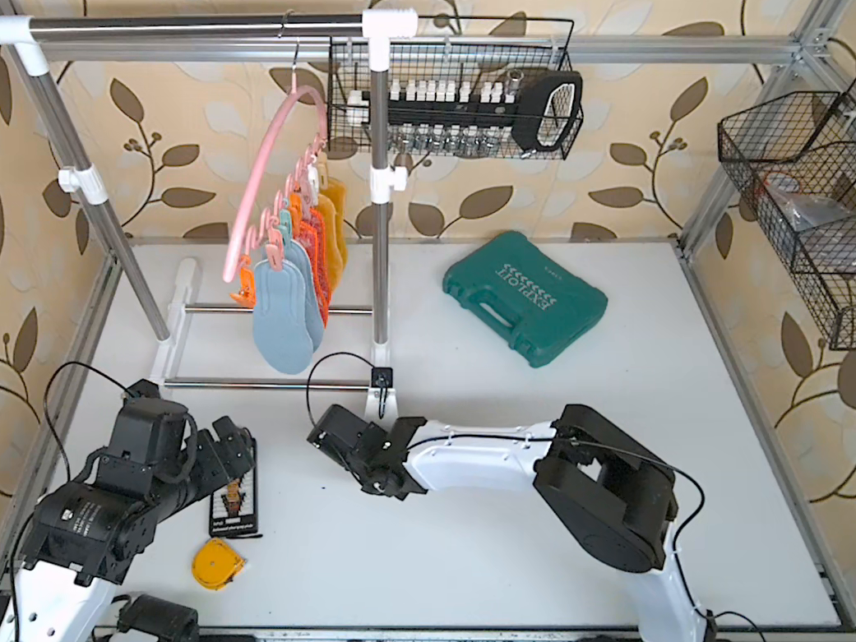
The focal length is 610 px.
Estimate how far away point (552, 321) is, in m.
1.051
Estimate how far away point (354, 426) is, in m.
0.740
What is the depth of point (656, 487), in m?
0.533
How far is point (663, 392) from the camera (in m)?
1.009
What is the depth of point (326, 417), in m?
0.734
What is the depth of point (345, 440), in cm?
72.6
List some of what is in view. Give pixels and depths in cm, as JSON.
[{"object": "yellow tape measure", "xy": [215, 565], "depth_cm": 82.4}]
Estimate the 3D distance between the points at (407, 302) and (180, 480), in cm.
62.5
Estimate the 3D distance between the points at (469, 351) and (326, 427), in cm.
40.9
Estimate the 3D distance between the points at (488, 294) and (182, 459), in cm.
66.6
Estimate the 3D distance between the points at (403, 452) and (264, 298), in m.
0.260
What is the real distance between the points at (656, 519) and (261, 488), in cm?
57.5
